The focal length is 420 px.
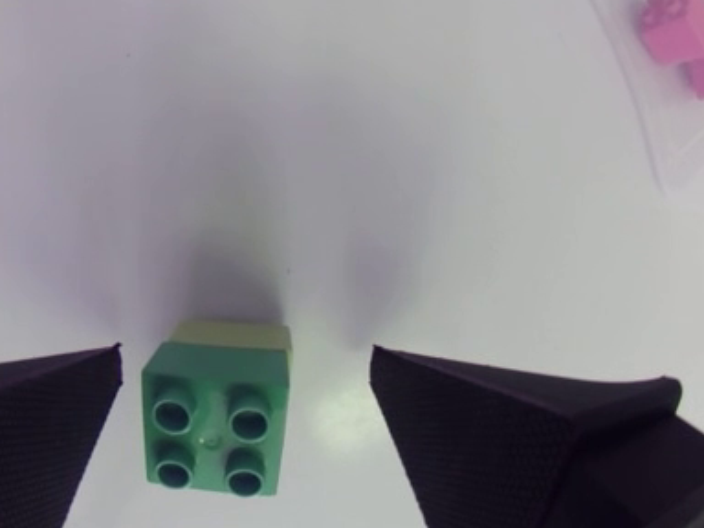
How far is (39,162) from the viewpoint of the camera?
0.331ft

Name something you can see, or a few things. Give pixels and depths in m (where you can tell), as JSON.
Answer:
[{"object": "pink bricks", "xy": [690, 37]}, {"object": "green four-stud duplo brick", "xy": [215, 428], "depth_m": 0.081}]

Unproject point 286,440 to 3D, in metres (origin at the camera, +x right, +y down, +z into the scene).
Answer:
(-0.020, 0.060, 0.132)

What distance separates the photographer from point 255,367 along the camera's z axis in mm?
90

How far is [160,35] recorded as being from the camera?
10.3 centimetres

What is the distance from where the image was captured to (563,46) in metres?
0.128

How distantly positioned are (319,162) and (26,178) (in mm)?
94

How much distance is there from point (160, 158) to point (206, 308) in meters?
0.047

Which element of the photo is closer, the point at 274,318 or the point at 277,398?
the point at 277,398

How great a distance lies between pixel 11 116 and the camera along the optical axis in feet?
0.314

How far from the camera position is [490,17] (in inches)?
4.76

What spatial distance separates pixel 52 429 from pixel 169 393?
25mm

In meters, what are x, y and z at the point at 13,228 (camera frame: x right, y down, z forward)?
(-0.108, -0.011, 0.102)

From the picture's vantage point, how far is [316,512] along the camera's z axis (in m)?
0.140

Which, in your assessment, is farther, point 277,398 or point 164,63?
point 164,63

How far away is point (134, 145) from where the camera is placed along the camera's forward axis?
0.107 metres

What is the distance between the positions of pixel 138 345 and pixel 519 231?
0.130 meters

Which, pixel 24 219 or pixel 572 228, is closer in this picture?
pixel 24 219
